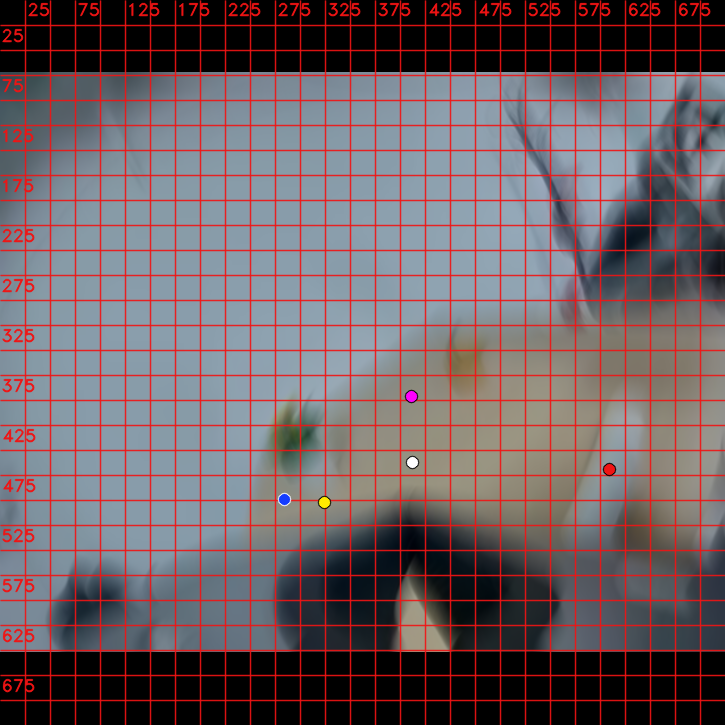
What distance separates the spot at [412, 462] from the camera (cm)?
Approx. 39.2 centimetres.

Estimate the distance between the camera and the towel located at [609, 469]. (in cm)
Approx. 15.6 centimetres.

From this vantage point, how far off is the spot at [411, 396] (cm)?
Approx. 60.8 centimetres.

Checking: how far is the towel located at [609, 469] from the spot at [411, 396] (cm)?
Approx. 47.5 centimetres.

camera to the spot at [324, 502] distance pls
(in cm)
Approx. 43.8 centimetres.

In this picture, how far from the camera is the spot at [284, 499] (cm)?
Approx. 53.6 centimetres.

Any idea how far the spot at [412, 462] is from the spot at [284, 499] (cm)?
Approx. 37.1 centimetres.

